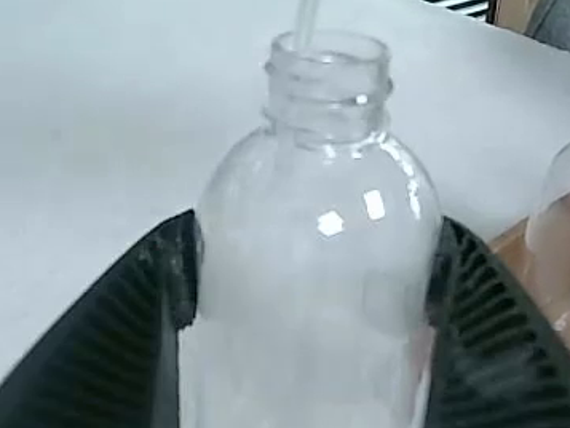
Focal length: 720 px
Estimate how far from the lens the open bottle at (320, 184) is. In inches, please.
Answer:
4.6 in
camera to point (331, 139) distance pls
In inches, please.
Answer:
4.5 in
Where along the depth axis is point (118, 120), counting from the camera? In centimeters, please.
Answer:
38.6 cm
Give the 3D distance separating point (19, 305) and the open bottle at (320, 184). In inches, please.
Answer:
7.4 in
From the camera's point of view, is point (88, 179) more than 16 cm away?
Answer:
Yep
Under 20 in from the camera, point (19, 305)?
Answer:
Yep
